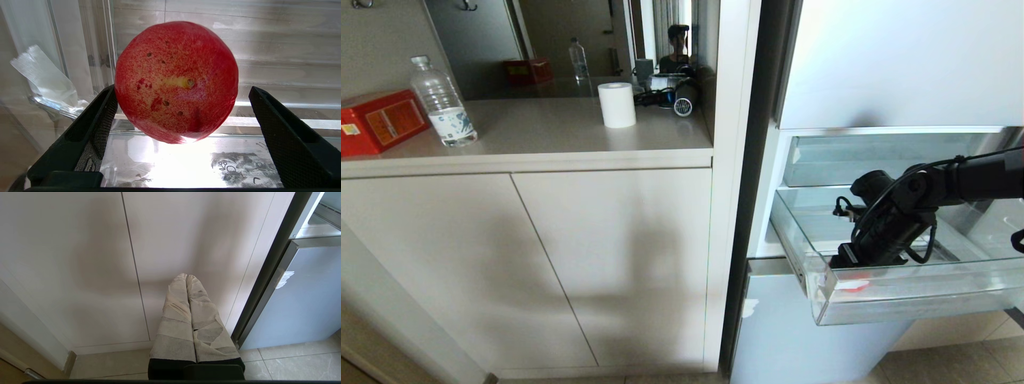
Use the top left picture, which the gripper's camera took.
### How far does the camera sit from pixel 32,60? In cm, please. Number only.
10.4

